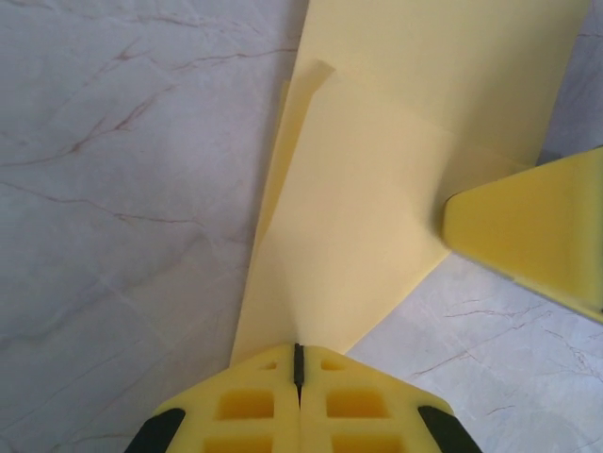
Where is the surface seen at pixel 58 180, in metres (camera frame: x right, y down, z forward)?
(-0.042, -0.008, 0.065)

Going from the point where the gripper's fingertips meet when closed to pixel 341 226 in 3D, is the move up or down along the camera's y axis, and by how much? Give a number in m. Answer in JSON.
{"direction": "up", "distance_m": 0.036}

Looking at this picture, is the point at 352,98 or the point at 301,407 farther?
the point at 352,98

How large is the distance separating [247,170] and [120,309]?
1.51 inches

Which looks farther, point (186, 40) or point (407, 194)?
point (407, 194)

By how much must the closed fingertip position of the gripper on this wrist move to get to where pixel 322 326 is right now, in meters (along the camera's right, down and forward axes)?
(0.006, -0.009, 0.004)

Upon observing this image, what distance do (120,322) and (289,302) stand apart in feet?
0.12

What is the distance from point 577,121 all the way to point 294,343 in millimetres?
135

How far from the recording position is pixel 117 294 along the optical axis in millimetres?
73

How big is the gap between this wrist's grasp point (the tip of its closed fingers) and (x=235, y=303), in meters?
0.03

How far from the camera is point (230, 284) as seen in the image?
84mm

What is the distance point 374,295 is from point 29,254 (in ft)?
0.27

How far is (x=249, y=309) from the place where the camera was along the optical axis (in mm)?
87

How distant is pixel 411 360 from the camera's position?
0.12m

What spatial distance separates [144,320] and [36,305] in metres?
0.02

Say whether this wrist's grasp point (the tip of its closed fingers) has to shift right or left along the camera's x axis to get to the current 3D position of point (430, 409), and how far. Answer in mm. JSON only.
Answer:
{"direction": "right", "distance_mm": 22}

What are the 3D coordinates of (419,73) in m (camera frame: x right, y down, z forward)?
(0.033, -0.041, 0.098)

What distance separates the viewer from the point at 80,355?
0.07 meters

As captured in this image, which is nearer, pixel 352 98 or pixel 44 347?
pixel 44 347

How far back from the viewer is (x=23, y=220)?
0.208 ft

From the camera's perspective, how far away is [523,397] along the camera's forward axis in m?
0.15

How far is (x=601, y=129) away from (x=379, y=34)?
118mm

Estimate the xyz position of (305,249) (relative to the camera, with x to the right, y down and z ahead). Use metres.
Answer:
(0.002, 0.005, 0.090)

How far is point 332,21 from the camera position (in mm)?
84

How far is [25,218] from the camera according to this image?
63 millimetres
